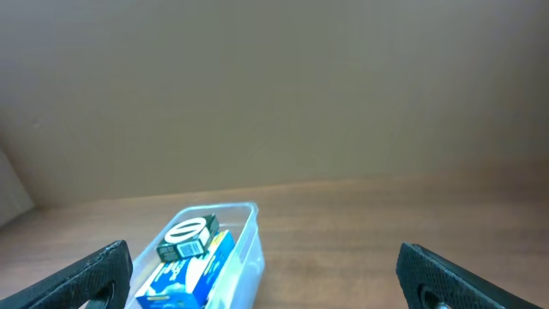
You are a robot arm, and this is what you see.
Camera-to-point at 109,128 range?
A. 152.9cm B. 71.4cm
B
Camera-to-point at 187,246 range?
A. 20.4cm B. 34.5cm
B
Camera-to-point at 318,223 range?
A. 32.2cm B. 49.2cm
B
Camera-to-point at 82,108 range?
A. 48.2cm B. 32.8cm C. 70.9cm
C
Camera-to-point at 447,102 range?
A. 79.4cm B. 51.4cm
B
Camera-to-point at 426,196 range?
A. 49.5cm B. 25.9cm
A
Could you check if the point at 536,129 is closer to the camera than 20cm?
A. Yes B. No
B
